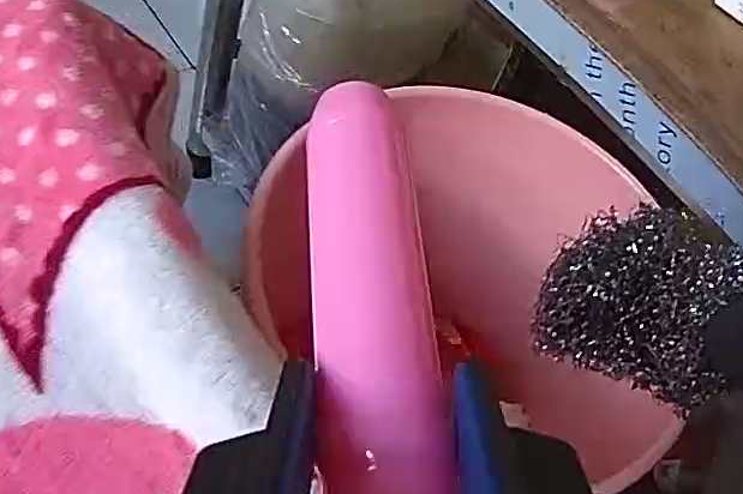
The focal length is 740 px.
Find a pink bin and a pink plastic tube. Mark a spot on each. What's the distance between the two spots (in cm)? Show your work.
Pink bin: pixel (503, 180), depth ≈ 42.6 cm
Pink plastic tube: pixel (383, 423), depth ≈ 11.4 cm
Offset across the image ≈ 8.1 cm
Depth offset = 42.6 − 11.4 = 31.2 cm
Straight-line distance = √(offset across the image² + depth offset²) = √(8.1² + 31.2²) = 32.2 cm
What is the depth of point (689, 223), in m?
0.191
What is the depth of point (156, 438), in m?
0.211
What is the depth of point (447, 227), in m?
0.454
